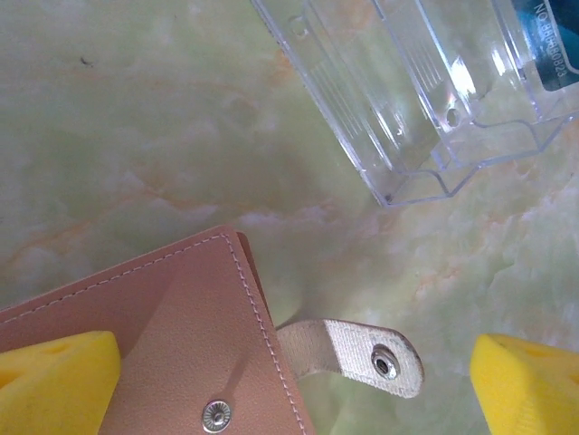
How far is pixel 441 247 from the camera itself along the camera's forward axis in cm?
17.7

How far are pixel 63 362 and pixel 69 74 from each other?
7.7 cm

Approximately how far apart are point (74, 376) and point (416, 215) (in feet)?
0.48

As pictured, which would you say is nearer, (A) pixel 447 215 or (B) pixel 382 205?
(B) pixel 382 205

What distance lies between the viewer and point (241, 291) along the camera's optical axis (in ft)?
0.36

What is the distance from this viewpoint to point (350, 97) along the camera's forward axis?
14.8 centimetres

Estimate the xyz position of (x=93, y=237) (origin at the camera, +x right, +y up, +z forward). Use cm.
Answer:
(-5.7, -0.6, 10.3)

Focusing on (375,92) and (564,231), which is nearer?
(375,92)

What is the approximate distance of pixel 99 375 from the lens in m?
0.09

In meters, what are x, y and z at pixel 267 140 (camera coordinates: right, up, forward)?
(-0.008, 0.028, 0.130)

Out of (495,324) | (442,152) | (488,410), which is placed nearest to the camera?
(488,410)

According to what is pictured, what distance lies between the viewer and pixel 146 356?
3.83 inches

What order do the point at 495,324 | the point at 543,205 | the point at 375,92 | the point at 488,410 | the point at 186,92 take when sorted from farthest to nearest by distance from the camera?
the point at 543,205
the point at 495,324
the point at 375,92
the point at 186,92
the point at 488,410

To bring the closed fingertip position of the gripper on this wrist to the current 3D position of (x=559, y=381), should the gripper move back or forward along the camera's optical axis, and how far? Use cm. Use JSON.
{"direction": "back", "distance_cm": 3.0}

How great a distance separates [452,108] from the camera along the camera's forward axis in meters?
0.18

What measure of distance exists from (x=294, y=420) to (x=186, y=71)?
0.391ft

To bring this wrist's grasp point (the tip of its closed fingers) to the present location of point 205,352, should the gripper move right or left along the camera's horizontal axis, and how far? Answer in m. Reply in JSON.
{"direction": "left", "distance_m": 0.026}

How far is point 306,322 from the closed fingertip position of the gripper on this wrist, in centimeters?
4.0

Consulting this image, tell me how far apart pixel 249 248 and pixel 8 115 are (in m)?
0.08

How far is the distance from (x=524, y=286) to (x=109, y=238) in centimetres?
22.7

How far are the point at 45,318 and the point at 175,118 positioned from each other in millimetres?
67

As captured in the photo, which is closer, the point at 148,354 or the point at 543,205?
the point at 148,354

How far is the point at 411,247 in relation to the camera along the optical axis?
16.6 cm

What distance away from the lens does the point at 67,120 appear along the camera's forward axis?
0.10 metres

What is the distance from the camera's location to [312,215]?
140mm

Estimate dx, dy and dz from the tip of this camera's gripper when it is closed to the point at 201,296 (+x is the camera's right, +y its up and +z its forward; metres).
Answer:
(-0.027, 0.006, 0.009)

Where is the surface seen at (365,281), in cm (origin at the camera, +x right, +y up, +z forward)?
(3.3, -2.8, 15.3)
